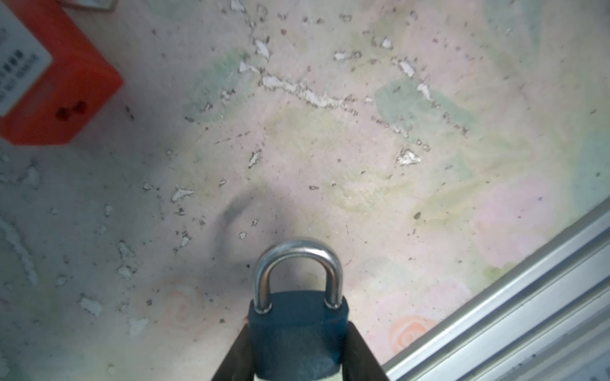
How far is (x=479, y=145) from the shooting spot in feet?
0.334

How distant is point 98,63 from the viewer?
7.8 centimetres

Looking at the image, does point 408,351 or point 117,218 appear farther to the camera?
point 408,351

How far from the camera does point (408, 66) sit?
9.1 centimetres

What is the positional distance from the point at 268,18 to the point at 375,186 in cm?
8.0

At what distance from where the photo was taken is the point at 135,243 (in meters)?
0.106

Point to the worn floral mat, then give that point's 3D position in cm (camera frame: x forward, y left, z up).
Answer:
(329, 148), at (9.9, -1.5, 2.5)

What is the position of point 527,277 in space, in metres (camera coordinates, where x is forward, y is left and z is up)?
(0.123, -0.134, -0.037)

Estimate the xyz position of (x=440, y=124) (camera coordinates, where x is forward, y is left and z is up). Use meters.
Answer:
(0.098, -0.066, 0.036)

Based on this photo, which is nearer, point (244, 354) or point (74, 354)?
point (244, 354)

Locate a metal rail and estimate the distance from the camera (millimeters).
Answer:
[515,317], 132 millimeters

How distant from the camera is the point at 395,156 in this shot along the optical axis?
10.1 cm

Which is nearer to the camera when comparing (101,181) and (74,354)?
(101,181)

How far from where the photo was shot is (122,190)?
99 mm

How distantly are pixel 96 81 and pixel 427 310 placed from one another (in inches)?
7.33

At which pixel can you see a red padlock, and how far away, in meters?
(56, 89), 0.070 meters

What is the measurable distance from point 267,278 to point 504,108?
126 millimetres

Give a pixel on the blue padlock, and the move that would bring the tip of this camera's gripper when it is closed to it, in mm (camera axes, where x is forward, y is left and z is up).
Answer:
(297, 317), offset (-17, -1, 15)

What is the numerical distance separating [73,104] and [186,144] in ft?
0.124

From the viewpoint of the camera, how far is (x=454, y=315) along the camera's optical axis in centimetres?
12.9

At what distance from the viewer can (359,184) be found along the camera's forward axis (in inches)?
4.08
